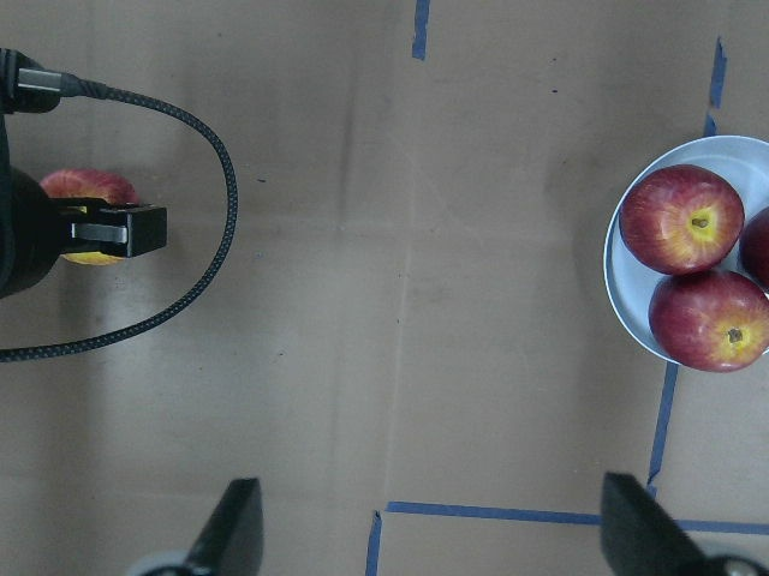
How much jaw opening does the apple at (681, 216) require, in cm? Tell me briefly.
Answer:
About 7.9cm across.
Compute the depth of the apple at (681, 216) in camera coordinates. In cm, please. Answer in a sentence.
Answer:
It's about 38.3cm away.
